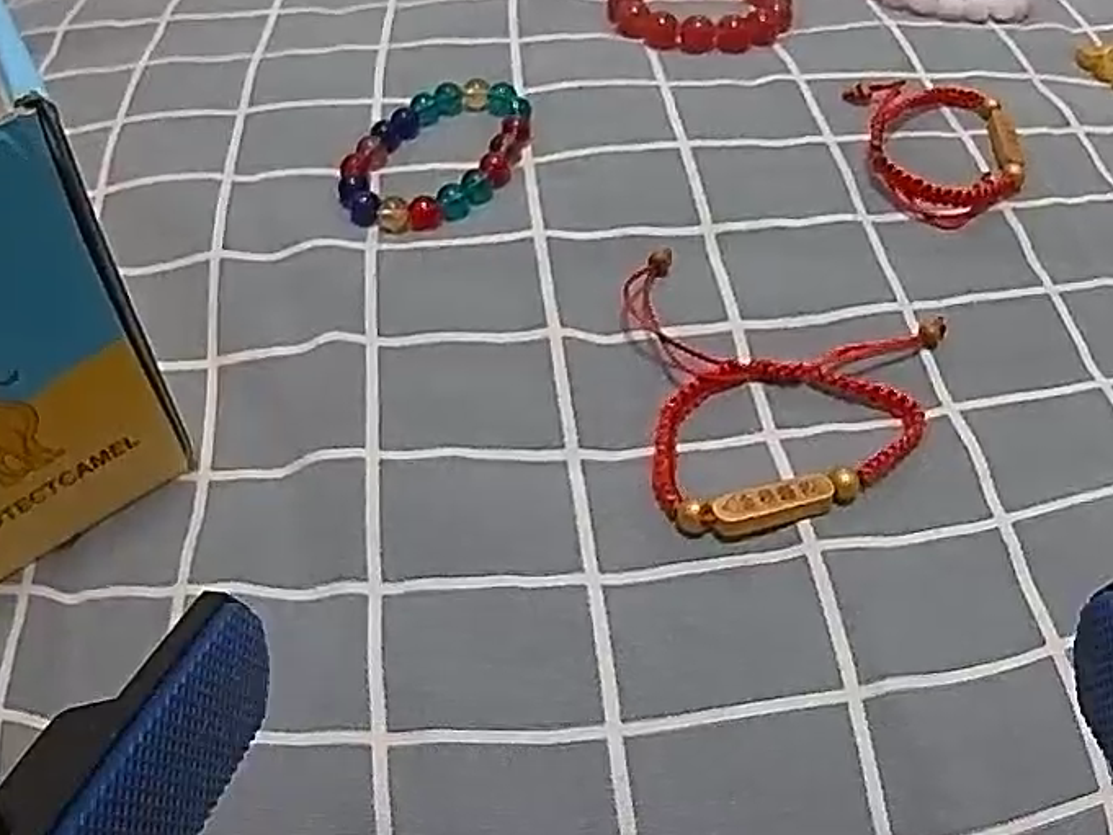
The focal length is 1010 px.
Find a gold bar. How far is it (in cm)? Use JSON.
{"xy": [742, 513], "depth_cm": 22.2}
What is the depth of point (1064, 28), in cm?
40.1
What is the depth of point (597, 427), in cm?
24.7
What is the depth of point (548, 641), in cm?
20.6
